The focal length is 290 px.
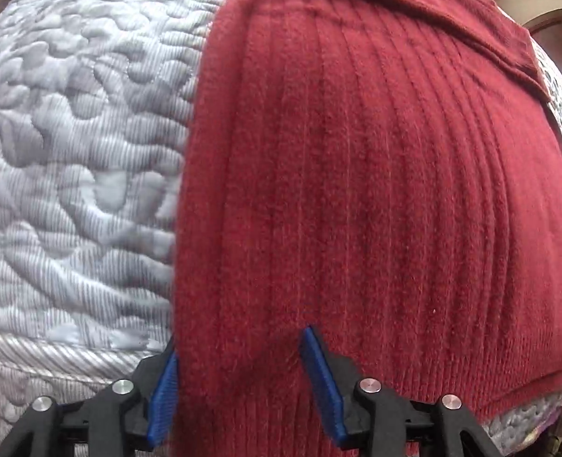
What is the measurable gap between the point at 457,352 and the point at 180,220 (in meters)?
0.178

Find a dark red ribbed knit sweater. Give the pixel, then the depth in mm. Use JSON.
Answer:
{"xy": [363, 202], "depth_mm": 136}

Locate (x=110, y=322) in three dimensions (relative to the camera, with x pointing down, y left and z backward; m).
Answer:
(0.038, 0.071, -0.099)

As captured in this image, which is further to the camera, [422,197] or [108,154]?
[422,197]

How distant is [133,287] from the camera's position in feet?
0.352

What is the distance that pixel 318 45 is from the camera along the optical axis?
151 millimetres

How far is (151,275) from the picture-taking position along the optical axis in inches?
4.34

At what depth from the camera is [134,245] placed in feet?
0.359

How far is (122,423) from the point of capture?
51 mm

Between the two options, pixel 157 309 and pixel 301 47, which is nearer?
pixel 157 309

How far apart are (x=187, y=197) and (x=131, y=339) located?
0.065 metres

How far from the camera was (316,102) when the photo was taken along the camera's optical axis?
5.46 inches

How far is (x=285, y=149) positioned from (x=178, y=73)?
0.069 metres

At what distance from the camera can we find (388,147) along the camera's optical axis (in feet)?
0.476

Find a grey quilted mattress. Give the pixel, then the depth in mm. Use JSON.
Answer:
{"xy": [28, 183], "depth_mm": 92}

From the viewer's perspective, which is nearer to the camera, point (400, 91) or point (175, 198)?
point (175, 198)

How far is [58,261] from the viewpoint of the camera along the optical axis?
0.312 ft

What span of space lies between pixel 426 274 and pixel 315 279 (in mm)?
67

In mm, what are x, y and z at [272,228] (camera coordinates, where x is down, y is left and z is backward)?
(0, 4, -126)
